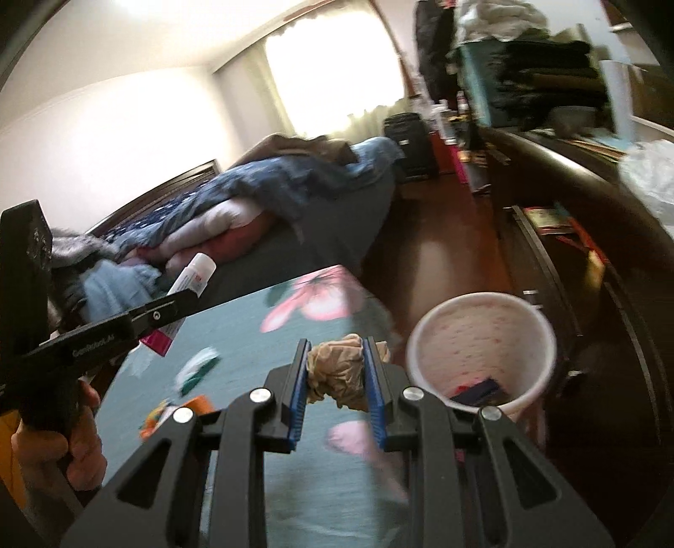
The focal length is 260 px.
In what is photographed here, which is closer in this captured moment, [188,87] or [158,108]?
[158,108]

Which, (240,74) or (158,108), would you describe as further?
(240,74)

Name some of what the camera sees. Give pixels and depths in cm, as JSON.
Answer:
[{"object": "glue stick", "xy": [192, 278], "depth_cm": 17.3}, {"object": "white speckled trash bin", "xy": [480, 346], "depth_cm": 44.1}, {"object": "green-white wrapper", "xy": [198, 369], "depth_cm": 32.9}, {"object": "crumpled brown paper wad", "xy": [337, 373], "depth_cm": 11.1}]

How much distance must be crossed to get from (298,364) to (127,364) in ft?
2.049

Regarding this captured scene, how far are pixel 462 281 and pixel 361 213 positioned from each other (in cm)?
57.6

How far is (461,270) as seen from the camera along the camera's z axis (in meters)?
1.168

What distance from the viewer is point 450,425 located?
0.061 meters

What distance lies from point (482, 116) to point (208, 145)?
3112 millimetres

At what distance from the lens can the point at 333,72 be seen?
7.533ft

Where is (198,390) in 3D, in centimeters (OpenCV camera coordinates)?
(-20.0, 15.9, 30.7)

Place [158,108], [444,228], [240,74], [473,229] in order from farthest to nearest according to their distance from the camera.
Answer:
[240,74]
[158,108]
[444,228]
[473,229]

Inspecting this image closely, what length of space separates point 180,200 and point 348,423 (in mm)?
2526

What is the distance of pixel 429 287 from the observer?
1.163 meters

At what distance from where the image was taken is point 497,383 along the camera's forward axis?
17.02 inches

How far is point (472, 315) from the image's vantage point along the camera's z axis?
1.340ft

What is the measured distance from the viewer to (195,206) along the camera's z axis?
0.721 metres

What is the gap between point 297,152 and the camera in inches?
31.04

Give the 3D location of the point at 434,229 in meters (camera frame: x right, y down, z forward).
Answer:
(0.626, -0.332, 1.593)
